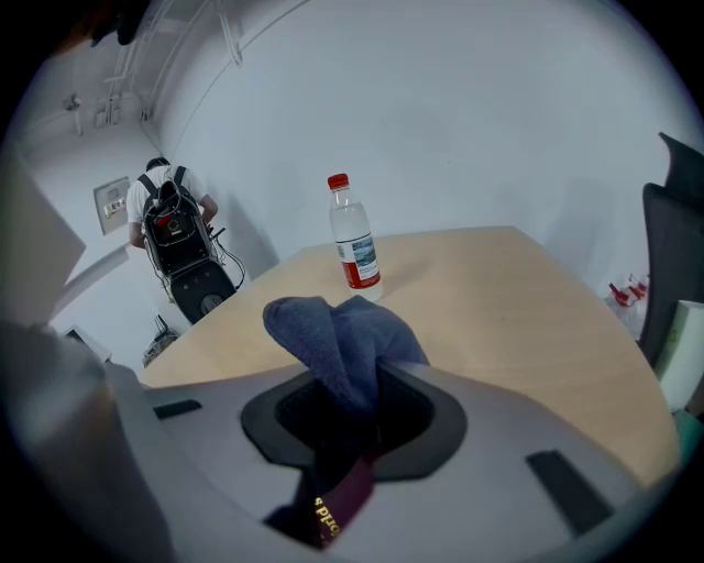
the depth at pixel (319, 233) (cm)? 82.6
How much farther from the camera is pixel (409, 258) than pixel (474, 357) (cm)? 28.0
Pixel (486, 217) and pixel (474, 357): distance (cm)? 61.9
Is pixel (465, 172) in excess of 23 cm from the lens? Yes
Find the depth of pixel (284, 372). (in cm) 7.4
